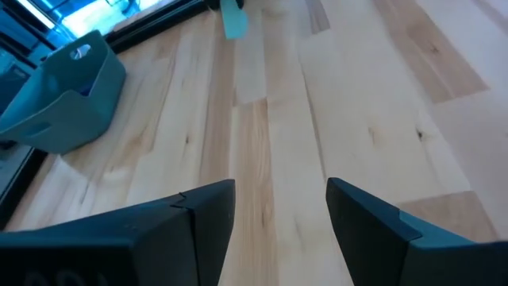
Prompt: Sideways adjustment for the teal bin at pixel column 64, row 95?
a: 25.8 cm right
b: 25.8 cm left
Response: b

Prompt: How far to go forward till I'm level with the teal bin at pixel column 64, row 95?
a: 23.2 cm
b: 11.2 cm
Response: a

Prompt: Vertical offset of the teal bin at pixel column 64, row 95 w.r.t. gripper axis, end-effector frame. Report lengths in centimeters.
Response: 0.4 cm up

